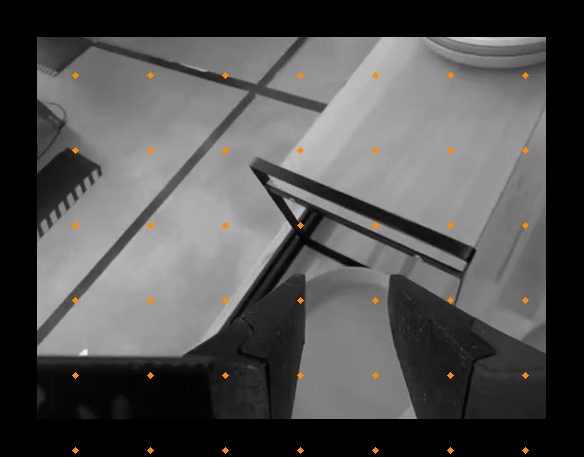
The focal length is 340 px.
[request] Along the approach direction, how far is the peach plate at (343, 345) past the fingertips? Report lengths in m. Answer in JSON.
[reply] {"estimate_m": 0.226}
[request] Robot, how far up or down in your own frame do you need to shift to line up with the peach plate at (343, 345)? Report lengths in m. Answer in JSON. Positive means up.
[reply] {"up_m": -0.200}
